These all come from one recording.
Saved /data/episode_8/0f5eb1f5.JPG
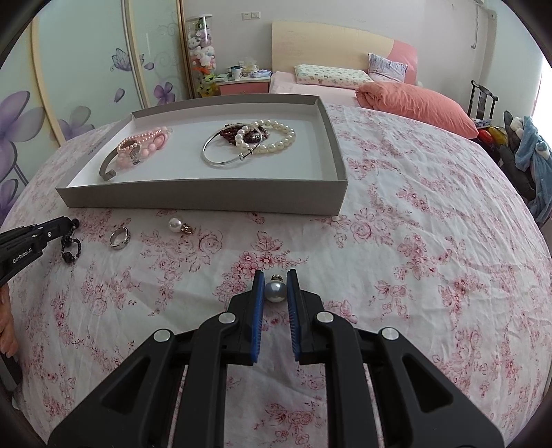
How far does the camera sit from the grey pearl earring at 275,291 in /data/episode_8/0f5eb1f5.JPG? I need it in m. 0.116 m
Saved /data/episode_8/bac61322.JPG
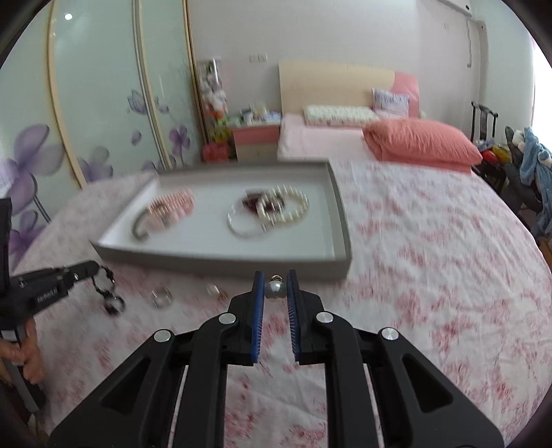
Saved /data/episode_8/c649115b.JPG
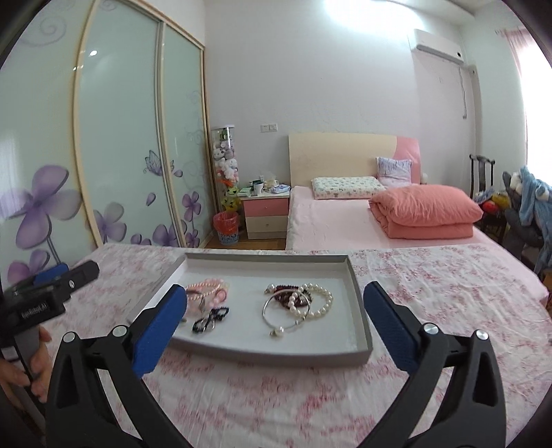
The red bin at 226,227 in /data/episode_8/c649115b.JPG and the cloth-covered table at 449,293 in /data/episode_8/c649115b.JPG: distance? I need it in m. 1.923 m
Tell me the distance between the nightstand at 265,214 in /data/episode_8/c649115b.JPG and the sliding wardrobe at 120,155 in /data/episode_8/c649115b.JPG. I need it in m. 1.398 m
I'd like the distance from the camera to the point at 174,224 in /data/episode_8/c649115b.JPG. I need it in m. 1.611 m
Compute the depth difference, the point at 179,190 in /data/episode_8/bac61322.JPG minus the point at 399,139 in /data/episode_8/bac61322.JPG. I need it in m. -0.543 m
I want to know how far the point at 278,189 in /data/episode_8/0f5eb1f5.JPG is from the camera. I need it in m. 0.142 m
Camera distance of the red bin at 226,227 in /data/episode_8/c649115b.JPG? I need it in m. 2.022 m
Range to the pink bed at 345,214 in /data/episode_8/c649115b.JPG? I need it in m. 1.454 m
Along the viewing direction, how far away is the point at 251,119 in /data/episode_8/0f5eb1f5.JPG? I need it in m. 0.273 m
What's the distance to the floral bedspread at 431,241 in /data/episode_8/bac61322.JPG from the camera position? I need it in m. 0.214 m
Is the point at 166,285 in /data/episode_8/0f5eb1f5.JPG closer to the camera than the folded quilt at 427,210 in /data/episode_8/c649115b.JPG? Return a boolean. true
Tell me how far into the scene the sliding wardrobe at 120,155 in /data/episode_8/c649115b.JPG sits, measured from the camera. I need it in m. 0.985 m
